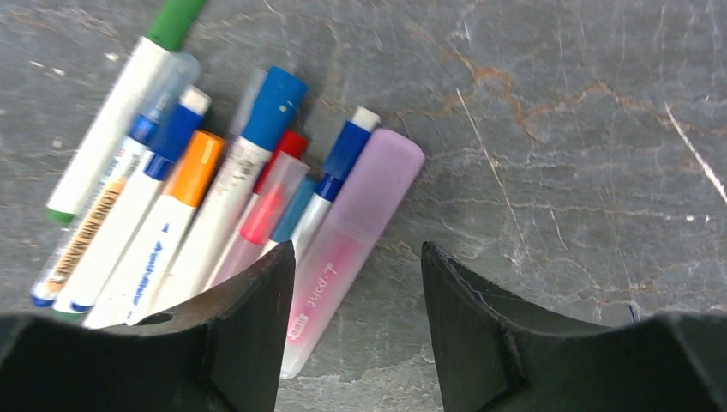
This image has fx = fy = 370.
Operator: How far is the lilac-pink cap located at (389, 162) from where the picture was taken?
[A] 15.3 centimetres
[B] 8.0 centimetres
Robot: [A]
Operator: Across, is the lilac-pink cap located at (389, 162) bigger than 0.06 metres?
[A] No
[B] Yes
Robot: [A]
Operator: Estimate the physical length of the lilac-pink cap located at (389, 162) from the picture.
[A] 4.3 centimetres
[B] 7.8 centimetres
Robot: [A]
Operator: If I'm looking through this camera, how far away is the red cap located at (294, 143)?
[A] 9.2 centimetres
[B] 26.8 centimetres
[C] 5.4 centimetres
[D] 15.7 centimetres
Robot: [D]
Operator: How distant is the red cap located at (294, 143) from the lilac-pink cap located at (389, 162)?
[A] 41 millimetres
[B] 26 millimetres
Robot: [A]
